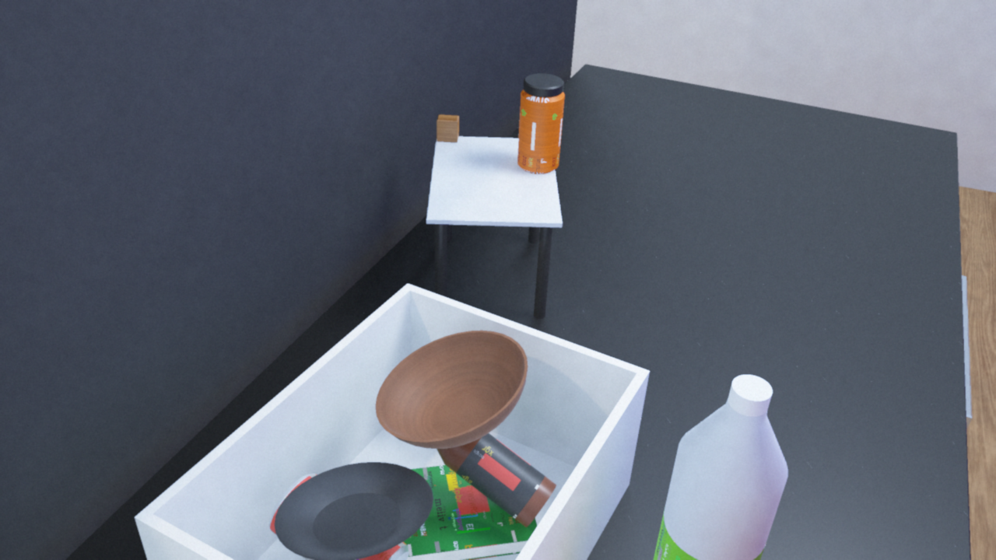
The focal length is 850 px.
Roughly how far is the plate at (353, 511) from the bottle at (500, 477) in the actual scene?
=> ~16.2 centimeters
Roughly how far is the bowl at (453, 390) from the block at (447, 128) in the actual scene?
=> ~52.4 centimeters
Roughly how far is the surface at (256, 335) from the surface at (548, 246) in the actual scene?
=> ~41.4 centimeters
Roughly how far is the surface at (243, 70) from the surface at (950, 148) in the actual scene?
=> ~147.0 centimeters
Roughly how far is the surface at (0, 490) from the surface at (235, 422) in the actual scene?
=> ~27.1 centimeters
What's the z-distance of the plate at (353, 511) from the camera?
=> ~77.0 centimeters
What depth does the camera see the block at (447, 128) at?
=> ~129.2 centimeters
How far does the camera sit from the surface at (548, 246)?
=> ~115.9 centimeters
